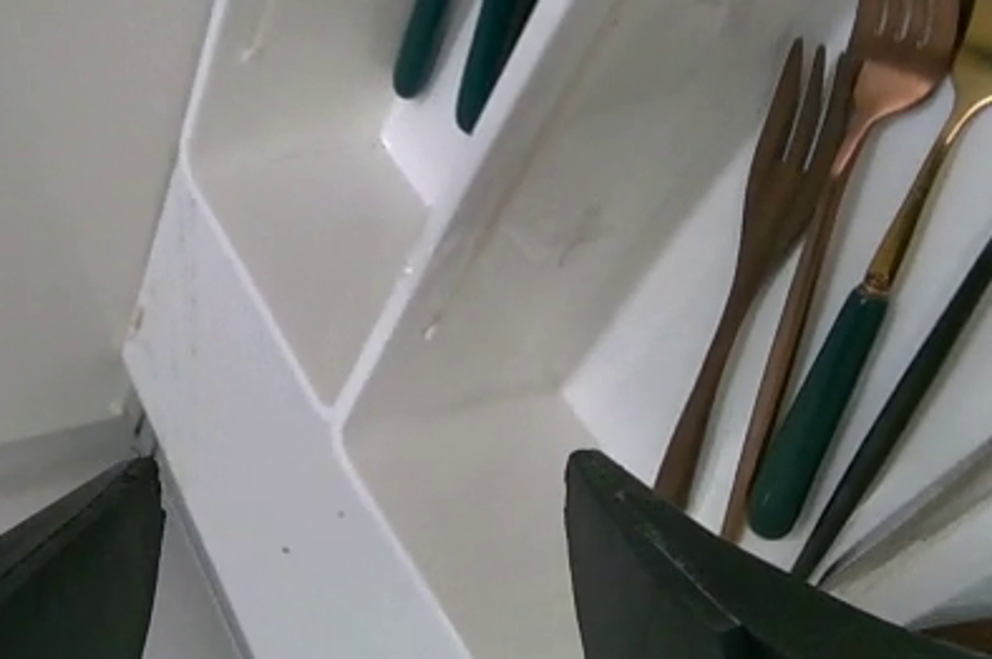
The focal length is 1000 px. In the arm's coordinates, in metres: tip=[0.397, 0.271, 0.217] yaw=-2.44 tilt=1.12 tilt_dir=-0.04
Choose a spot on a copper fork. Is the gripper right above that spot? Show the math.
Copper fork: pixel (905, 26)
Going straight down, the gripper lands at: (968, 336)
Error right in the image ≈ -0.018 m
Error up in the image ≈ 0.073 m
Image right, in the arm's axes = (cos(yaw), sin(yaw)) = (cos(-2.44), sin(-2.44)) = (-0.764, -0.645)
Image up, in the arm's axes = (-sin(yaw), cos(yaw)) = (0.645, -0.764)
Move = error right × image right + error up × image up = -0.018 × (-0.764, -0.645) + 0.073 × (0.645, -0.764) = (0.061, -0.044) m
New position = tip + move = (0.397, 0.271) + (0.061, -0.044) = (0.458, 0.227) m
Length of the move = √(0.061² + (-0.044)²) = 0.075 m
Lined up (within 0.02 m)? 0.075 ≥ 0.02, so no
